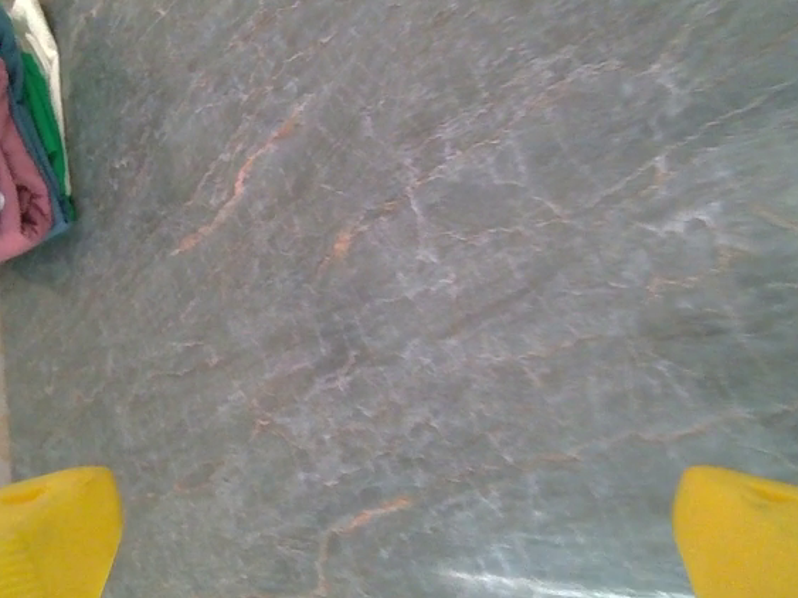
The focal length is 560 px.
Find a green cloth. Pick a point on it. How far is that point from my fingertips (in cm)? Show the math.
Where the fingertips would meet: pixel (396, 492), depth ≈ 9.3 cm
Green cloth: pixel (37, 97), depth ≈ 54.9 cm
Forward = object depth - fingertip depth = 54.9 - 9.3 = 45.6 cm
Right of the fingertips ≈ -35.7 cm
Down from the fingertips ≈ -22.3 cm
Total distance = √(forward² + right² + down²) = √(45.6² + (-35.7)² + (-22.3)²) = 62.1 cm
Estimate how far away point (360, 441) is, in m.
0.360
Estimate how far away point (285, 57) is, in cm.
39.6
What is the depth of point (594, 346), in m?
0.277
